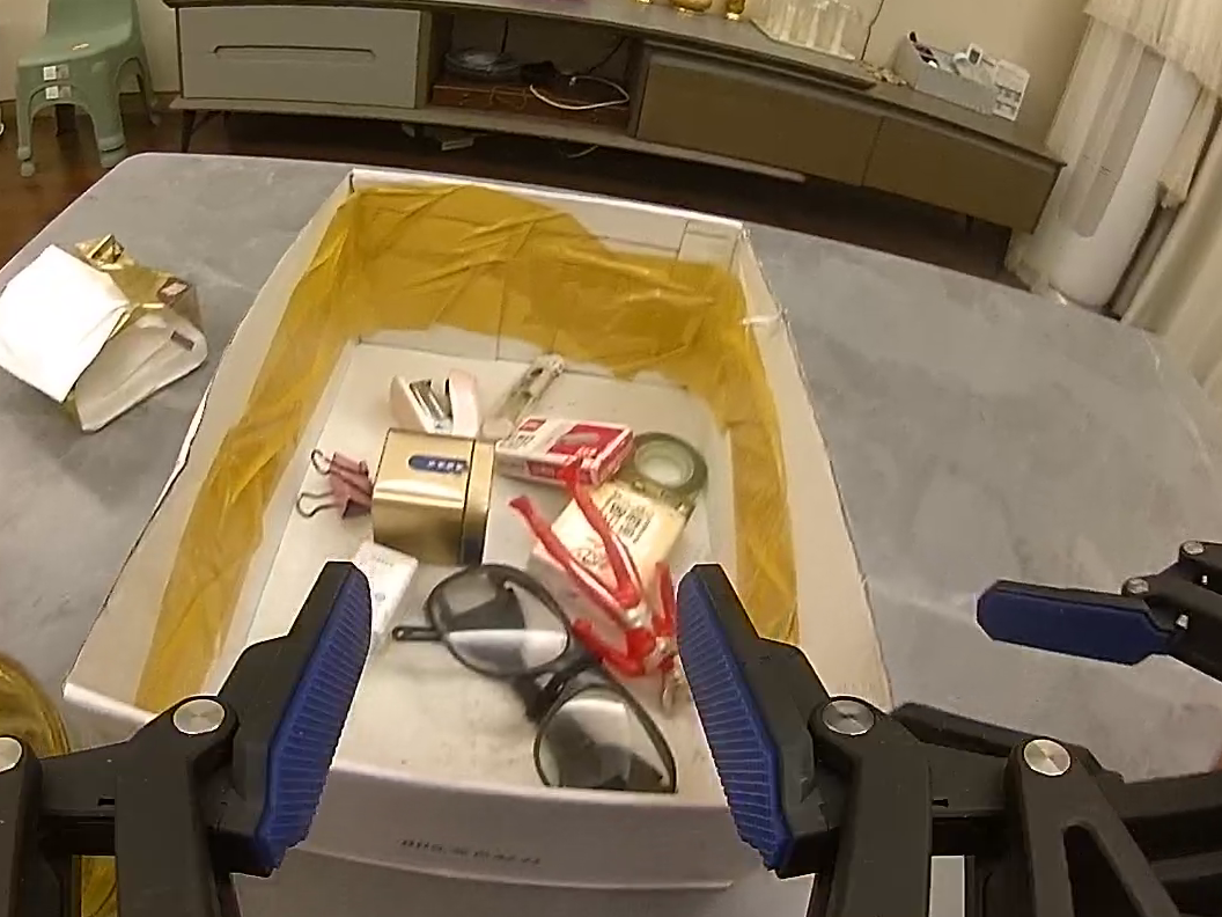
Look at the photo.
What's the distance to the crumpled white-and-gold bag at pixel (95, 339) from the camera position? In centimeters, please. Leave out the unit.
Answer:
34
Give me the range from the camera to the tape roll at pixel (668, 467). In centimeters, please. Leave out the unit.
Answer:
39
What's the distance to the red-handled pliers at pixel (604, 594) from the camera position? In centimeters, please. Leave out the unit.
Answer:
29
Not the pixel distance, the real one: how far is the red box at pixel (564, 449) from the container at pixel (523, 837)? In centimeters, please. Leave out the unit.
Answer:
20
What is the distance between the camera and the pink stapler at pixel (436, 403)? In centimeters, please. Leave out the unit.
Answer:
38
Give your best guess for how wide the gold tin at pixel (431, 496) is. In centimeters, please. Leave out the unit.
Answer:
5
